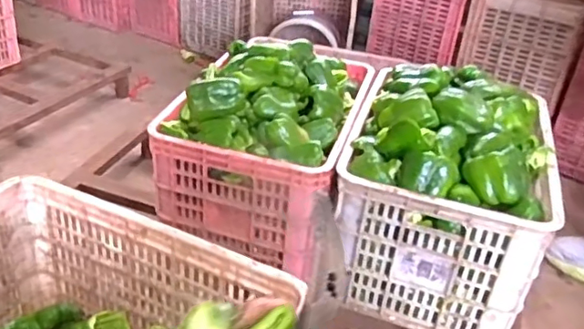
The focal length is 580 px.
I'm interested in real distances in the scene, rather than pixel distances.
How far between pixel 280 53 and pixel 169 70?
3.997ft

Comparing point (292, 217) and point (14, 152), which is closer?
point (292, 217)

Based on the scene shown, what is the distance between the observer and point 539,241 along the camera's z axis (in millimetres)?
898

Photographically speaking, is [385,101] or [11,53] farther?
[11,53]

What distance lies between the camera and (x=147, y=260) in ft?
2.750

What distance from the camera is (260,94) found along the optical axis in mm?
1056

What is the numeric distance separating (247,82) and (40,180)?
0.399m

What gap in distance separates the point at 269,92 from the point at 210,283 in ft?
1.273

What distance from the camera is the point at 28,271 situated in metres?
0.938

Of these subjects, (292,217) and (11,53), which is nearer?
(292,217)

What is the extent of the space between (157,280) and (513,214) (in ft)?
1.780

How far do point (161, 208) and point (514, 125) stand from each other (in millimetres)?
648

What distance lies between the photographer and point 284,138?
3.248 ft

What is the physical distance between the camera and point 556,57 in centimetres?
139.4

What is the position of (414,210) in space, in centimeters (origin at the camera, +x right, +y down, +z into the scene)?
(18.5, 7.0, 93.4)

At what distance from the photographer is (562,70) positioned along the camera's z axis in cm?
140.3

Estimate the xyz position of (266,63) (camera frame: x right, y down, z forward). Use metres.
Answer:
(-0.052, -0.186, 1.054)

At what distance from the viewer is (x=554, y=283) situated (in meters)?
1.243

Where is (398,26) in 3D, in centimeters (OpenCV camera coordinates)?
(28.2, -37.9, 161.4)

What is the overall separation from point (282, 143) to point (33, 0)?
75.11 inches

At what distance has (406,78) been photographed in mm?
1082
